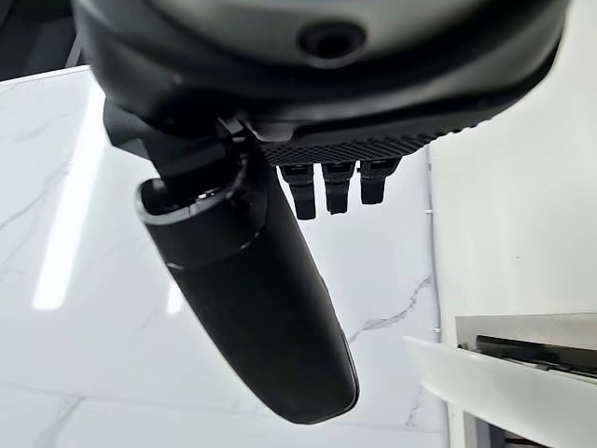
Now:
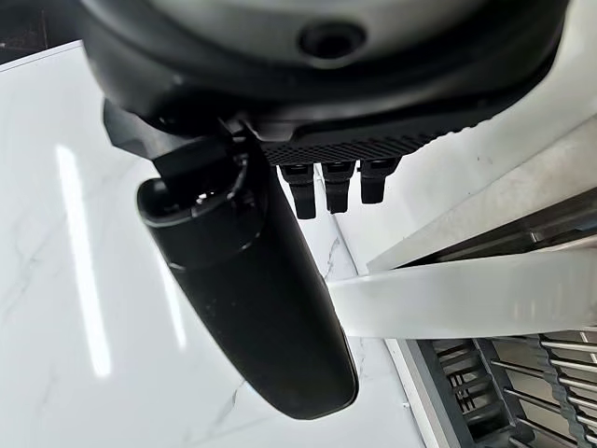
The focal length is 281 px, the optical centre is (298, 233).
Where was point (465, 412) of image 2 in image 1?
out of view
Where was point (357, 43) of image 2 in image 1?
on the gripper
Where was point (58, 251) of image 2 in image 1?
hidden
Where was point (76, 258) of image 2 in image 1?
hidden
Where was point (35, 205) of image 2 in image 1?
hidden
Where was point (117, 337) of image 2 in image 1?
hidden
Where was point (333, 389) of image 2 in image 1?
on the gripper
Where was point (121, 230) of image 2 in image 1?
hidden
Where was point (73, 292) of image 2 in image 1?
hidden
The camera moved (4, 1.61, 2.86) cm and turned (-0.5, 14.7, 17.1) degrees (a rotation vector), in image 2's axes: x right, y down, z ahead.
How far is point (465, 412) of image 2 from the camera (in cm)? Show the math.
In image 1: out of view, so can't triangulate
Depth by eye ≈ 30.6 cm
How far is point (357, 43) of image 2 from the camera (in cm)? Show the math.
In image 1: it moves with the camera, so can't triangulate
Depth by eye ≈ 4.3 cm
